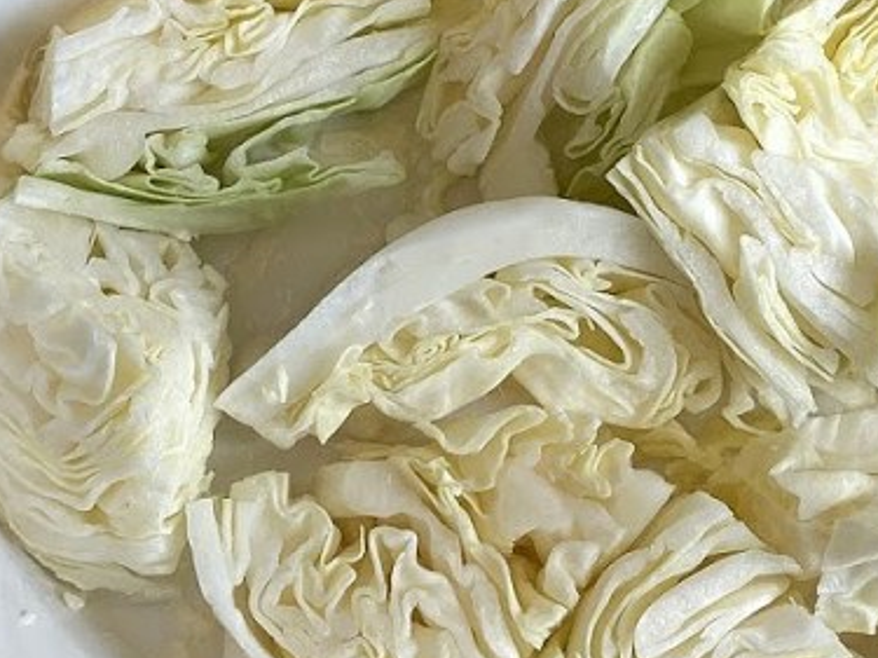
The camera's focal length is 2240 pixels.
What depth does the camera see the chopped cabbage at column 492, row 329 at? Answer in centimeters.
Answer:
approximately 43.6 centimeters
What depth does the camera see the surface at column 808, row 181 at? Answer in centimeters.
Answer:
approximately 42.8 centimeters
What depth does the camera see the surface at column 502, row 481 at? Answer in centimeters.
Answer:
approximately 44.3 centimeters
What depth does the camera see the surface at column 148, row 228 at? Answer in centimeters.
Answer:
approximately 45.0 centimeters
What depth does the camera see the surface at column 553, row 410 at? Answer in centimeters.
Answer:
approximately 44.2 centimeters
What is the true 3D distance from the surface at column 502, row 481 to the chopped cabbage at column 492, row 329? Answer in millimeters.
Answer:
approximately 31 millimeters
